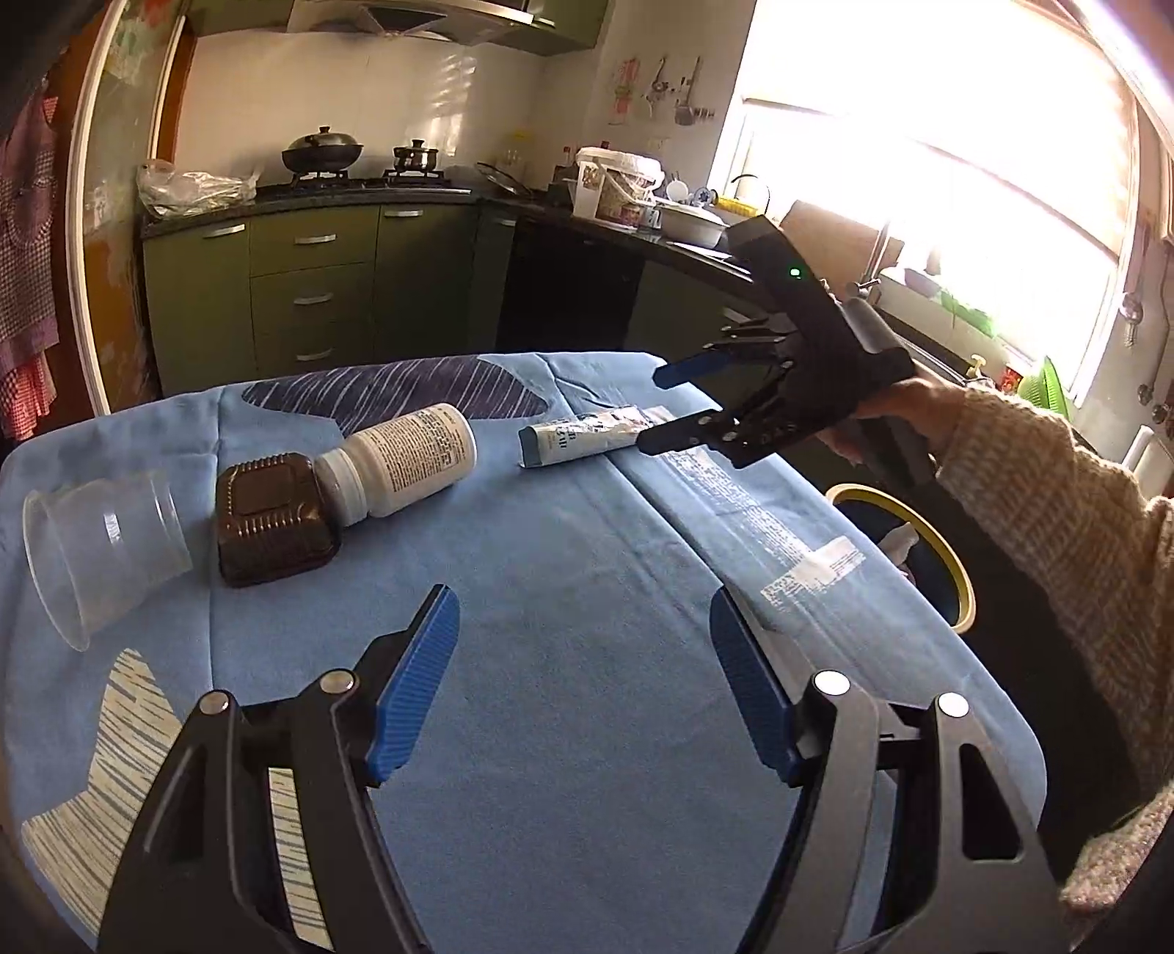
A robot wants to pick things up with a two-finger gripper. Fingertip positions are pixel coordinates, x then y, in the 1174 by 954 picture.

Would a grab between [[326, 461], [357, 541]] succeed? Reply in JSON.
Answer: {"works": true}

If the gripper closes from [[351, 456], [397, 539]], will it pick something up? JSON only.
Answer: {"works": true}

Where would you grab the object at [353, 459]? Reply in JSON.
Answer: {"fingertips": [[315, 450], [351, 553]]}

